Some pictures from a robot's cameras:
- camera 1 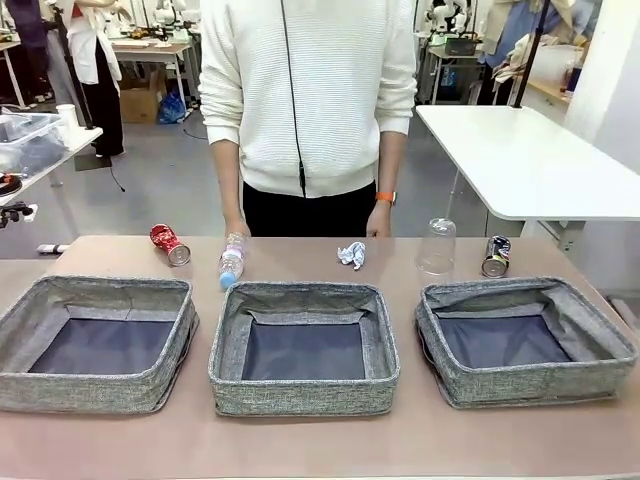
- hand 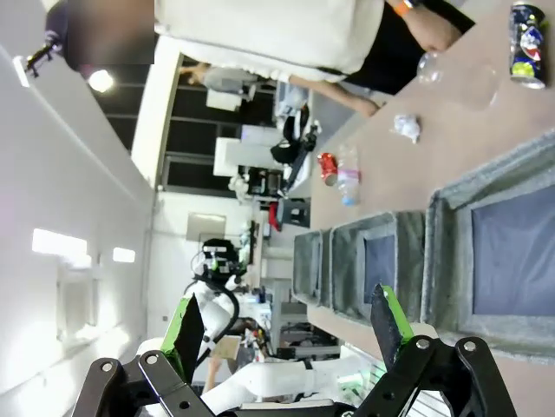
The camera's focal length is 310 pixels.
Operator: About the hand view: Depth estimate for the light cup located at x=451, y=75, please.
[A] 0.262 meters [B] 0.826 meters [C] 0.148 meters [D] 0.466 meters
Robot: [D]
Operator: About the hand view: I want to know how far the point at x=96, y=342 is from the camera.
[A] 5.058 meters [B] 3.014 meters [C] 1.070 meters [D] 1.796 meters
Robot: [B]
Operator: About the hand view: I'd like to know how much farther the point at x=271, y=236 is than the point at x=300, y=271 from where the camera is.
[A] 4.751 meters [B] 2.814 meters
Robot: [A]
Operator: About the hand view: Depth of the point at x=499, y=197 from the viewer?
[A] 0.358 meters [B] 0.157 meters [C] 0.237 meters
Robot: [A]
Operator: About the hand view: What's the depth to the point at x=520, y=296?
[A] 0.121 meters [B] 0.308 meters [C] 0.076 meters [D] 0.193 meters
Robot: [B]
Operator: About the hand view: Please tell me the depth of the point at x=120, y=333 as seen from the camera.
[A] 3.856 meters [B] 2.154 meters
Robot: [A]
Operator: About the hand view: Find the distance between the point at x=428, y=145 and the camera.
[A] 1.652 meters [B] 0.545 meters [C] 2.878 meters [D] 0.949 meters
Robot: [B]
